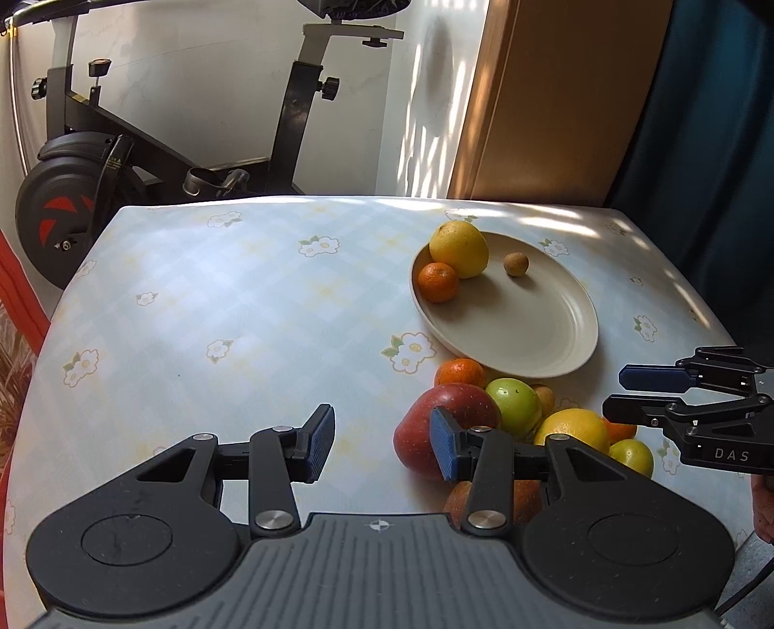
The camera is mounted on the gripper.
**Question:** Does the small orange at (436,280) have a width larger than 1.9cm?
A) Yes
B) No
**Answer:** A

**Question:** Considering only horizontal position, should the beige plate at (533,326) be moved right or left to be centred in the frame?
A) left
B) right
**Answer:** A

